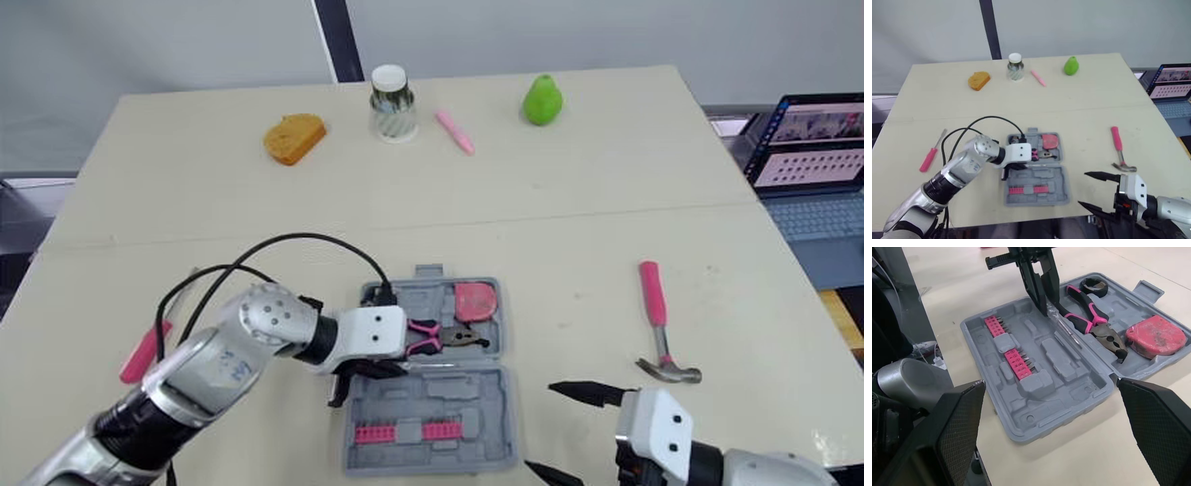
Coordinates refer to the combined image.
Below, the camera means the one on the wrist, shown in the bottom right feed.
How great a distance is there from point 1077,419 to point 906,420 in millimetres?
234

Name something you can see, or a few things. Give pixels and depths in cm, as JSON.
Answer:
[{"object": "black tape roll", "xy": [1095, 287], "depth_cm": 31.7}]

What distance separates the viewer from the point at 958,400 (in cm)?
7.2

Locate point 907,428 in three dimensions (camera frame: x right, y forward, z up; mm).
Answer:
(-171, 270, -82)

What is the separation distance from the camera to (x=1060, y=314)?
27.6cm

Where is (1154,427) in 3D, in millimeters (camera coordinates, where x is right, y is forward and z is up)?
(45, 72, -21)

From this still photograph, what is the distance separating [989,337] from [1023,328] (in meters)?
0.050

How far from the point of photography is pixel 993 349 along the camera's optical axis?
0.259 metres

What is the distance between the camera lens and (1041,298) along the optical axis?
0.244m

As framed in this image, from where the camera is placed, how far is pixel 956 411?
6.8 centimetres

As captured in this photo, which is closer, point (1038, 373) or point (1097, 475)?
point (1097, 475)

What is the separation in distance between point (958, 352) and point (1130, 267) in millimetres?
355

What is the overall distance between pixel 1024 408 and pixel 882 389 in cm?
24.3

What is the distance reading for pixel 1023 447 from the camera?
189 mm

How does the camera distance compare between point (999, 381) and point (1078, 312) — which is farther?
point (1078, 312)

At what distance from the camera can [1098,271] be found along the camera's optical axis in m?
0.376

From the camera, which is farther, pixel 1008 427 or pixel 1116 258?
pixel 1116 258

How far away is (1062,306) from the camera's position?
290 mm
